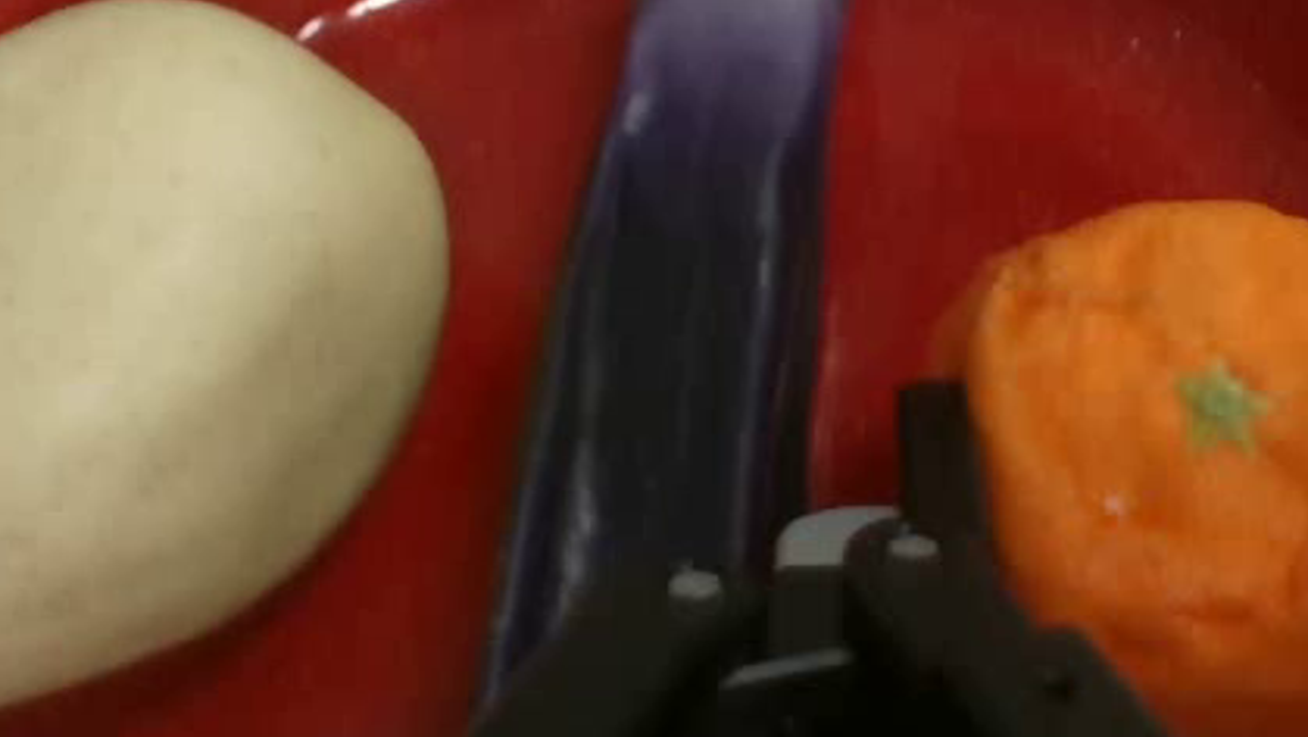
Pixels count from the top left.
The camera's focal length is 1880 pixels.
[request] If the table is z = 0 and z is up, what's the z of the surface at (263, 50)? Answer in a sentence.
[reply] Its height is 5.3 centimetres.
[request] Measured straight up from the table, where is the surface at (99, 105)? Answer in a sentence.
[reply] It's 6.2 centimetres up.
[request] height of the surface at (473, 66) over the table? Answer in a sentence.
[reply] Its height is 0.0 centimetres.
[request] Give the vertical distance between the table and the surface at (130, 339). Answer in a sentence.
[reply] Its height is 6.0 centimetres.
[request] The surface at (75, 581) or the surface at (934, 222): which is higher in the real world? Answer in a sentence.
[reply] The surface at (75, 581) is higher.
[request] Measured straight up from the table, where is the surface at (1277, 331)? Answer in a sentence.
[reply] Its height is 8.3 centimetres.
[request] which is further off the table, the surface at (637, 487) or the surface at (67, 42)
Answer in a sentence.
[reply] It's the surface at (67, 42).
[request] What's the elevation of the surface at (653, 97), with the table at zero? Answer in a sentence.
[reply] Its height is 3.3 centimetres.
